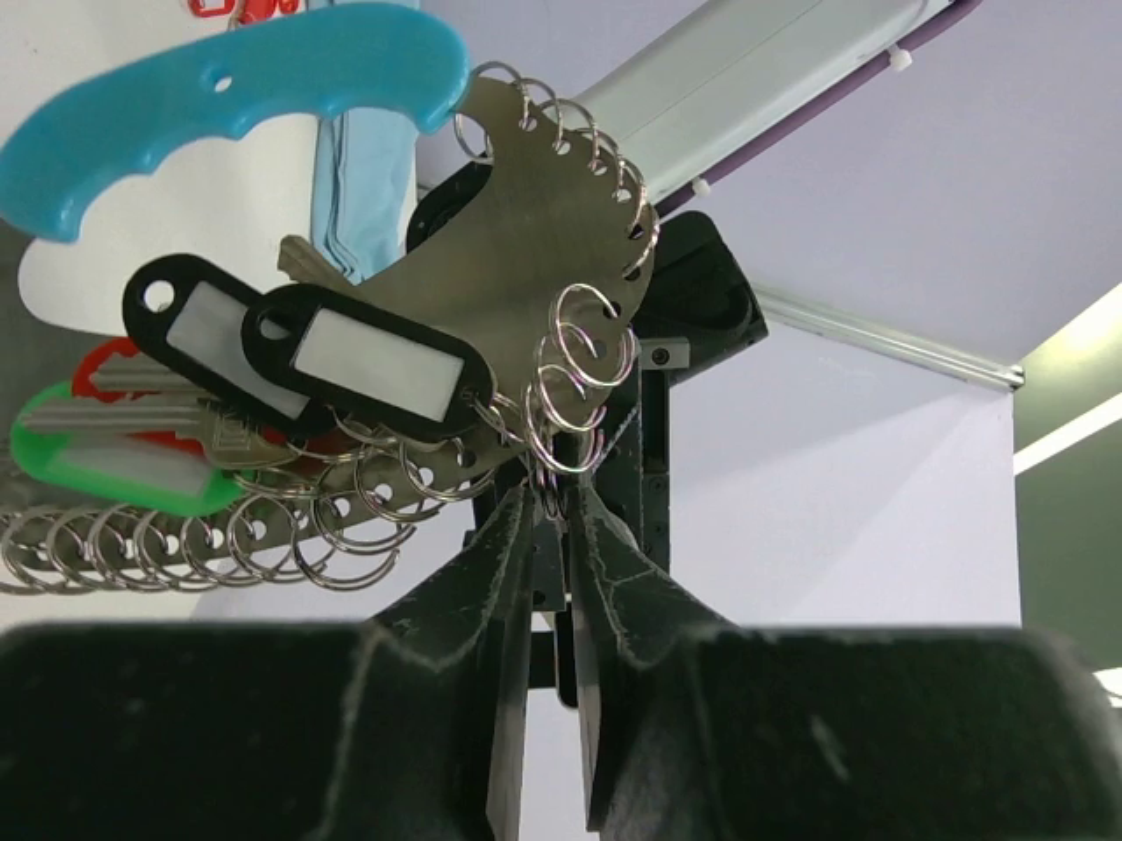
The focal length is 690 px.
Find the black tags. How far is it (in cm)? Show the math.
Location: (377, 360)
Endpoints: (348, 410), (386, 310)
Size in pixels = sqrt((386 - 348)^2 + (410 - 310)^2) = 107 px
Actual size ≈ 2.2 cm
Depth = focal length * actual size / size in pixels = 690 * 2.2 / 107 = 14.2 cm
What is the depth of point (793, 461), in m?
0.938
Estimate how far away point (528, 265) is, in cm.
18.0
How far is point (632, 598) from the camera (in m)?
0.087
